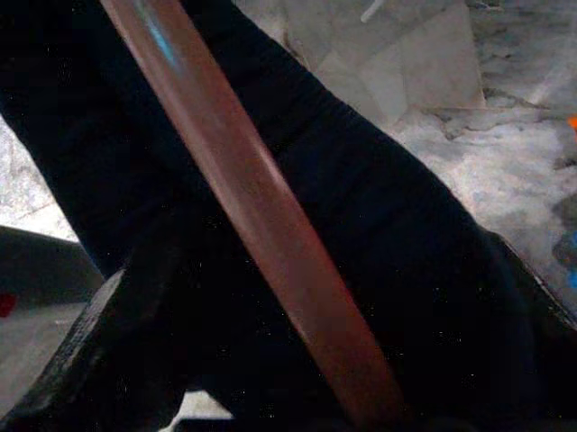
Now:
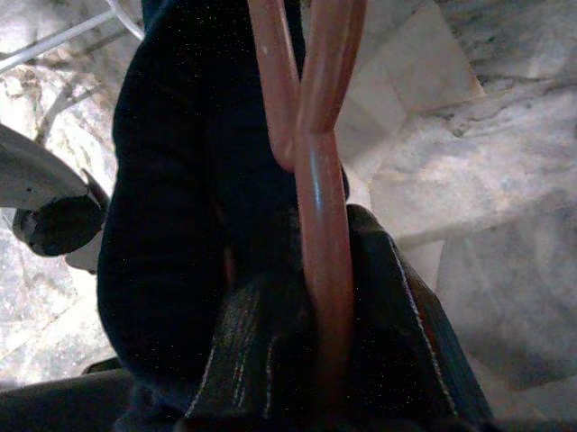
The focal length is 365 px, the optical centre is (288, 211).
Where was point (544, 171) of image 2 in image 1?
[515, 192]
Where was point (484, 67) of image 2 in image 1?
[493, 81]
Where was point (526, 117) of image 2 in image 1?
[515, 138]
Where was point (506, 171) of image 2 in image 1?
[482, 183]
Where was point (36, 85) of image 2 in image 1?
out of view
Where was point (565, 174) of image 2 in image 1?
[533, 199]
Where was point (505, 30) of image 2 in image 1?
[523, 51]
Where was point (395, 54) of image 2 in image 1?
[414, 46]
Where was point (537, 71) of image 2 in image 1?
[539, 98]
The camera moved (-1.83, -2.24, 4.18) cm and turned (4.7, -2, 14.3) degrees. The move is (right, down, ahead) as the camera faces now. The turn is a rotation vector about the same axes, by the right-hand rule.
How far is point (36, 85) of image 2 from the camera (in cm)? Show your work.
Same point in image 1: out of view, so can't triangulate
Depth ≈ 91.9 cm
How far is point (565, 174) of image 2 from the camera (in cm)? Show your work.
Same point in image 1: (533, 199)
Lens distortion: small
Without the rotation = (533, 199) rotated by (-4.7, 2, -14.3) degrees = (543, 166)
Disparity in x = 543 - 565 = -22 px
Pixels from centre = 543 - 288 = 255 px
Depth = (focal length · move right - pixels from centre · move ahead) / disparity = (365 · (-1.83) - 255 · 4.18) / (-22) = (-667.95 - 1065.9) / (-22) = -1733.85 / (-22) = 78.8 cm
